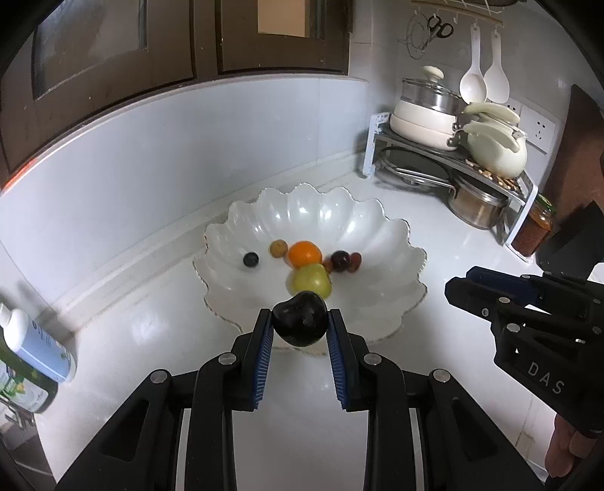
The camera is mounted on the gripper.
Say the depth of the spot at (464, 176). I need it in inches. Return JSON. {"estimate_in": 15.6}
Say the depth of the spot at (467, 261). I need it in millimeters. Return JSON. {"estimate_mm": 351}
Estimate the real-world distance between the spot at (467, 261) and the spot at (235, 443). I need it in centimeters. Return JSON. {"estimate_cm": 45.5}
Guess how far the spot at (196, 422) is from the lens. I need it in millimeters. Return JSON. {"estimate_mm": 47}
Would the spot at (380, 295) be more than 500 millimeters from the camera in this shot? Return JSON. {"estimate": false}
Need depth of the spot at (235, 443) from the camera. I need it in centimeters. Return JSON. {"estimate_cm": 17.1}
